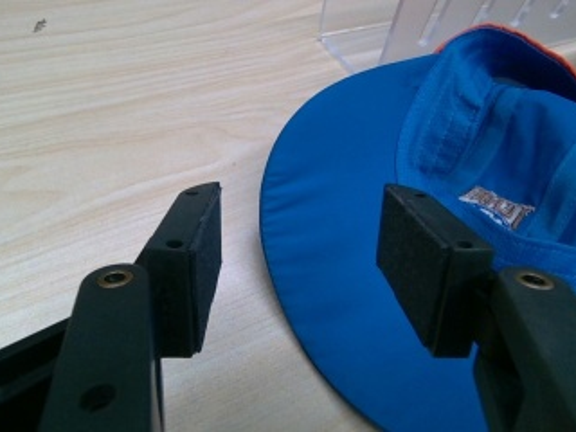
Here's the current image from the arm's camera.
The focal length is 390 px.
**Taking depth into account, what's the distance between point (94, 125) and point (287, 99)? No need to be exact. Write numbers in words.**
Eleven centimetres

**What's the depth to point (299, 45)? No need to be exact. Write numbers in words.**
Twenty-seven centimetres

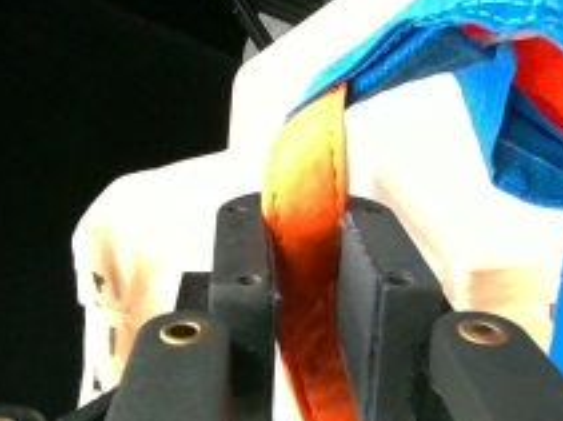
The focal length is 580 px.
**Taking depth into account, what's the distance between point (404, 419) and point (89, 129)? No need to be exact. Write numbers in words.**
One hundred forty-seven centimetres

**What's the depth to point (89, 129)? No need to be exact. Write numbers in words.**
One hundred forty-four centimetres

